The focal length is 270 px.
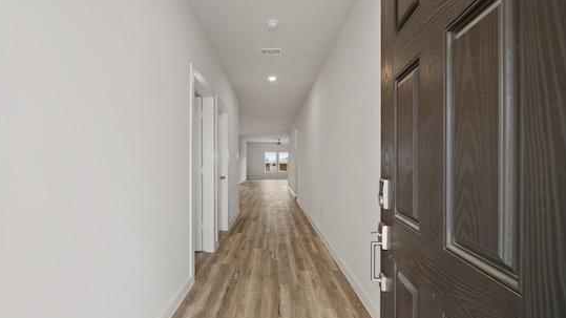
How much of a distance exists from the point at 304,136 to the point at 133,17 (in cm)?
496

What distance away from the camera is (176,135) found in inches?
83.5

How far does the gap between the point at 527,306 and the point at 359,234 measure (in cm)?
195

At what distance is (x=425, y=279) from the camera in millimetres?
757

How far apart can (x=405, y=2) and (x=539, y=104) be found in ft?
2.07

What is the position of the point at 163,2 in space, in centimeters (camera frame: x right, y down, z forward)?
(-83, -108, 185)

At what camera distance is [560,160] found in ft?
1.23

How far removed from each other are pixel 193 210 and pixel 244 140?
12510 mm

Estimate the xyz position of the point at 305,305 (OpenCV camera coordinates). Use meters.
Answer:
(0.17, 1.16, 2.19)

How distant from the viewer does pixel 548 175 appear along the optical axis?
1.29ft

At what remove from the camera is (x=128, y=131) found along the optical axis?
4.68ft

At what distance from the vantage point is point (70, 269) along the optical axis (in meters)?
1.02

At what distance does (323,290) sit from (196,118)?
7.99 ft

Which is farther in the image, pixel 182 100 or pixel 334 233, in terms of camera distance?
pixel 334 233

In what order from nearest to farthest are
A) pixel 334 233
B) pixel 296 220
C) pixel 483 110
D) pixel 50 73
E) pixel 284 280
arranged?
1. pixel 483 110
2. pixel 50 73
3. pixel 284 280
4. pixel 334 233
5. pixel 296 220

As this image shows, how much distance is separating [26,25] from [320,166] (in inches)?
145

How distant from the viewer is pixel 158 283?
5.89 feet

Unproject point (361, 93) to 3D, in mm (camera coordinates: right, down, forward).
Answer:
(652, -545, 2277)

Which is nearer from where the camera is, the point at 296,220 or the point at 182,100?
the point at 182,100

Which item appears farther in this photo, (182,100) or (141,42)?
(182,100)

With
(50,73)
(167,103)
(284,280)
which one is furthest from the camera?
(284,280)

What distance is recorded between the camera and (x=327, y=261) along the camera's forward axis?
3.14 m

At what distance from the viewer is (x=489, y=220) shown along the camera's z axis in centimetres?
53
